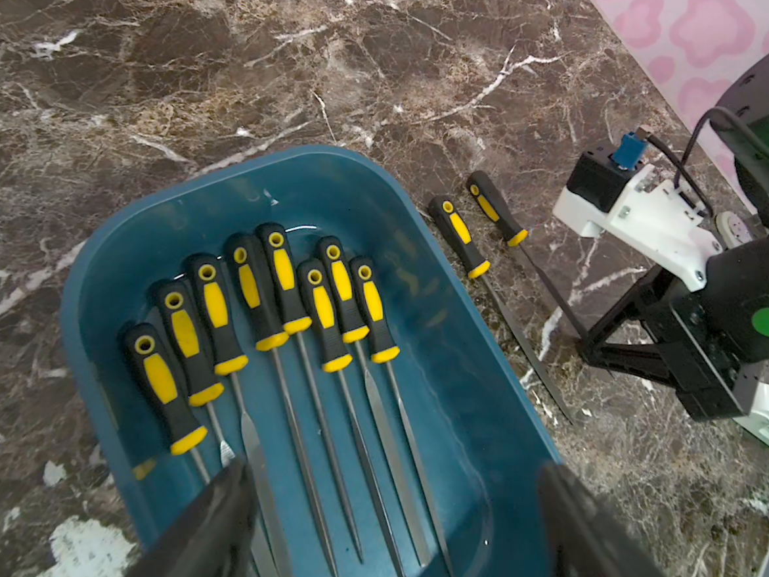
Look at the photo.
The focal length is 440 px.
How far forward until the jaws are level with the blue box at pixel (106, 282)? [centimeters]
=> Something like 10.2 cm.
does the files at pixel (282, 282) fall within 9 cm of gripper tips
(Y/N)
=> N.
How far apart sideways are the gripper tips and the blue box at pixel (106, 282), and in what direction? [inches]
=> Approximately 5.0 in to the left.
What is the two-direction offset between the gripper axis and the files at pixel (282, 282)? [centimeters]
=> The gripper should go 6.3 cm to the left and 4.6 cm down.
